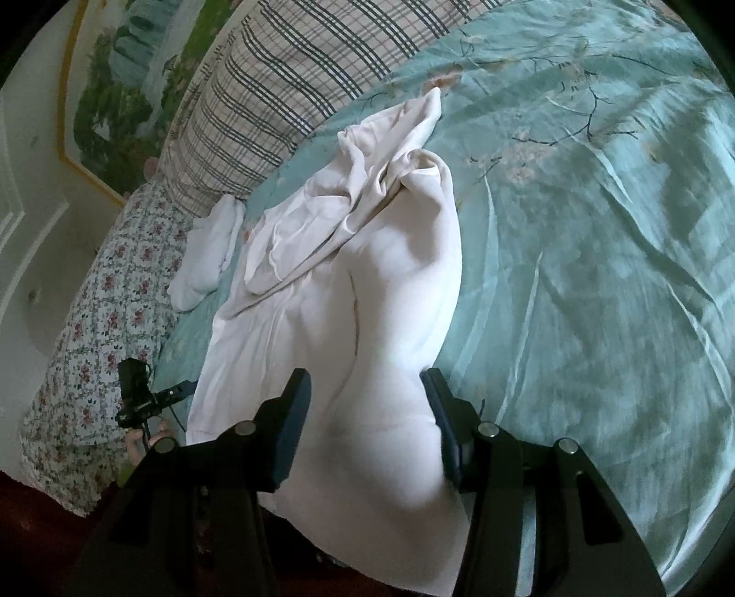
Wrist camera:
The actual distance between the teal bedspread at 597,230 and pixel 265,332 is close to 32 centimetres.
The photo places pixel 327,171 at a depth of 39 centimetres.
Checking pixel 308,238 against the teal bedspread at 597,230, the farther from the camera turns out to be pixel 308,238.
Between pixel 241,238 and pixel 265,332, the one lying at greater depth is pixel 241,238.
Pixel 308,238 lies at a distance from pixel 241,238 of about 48 centimetres.
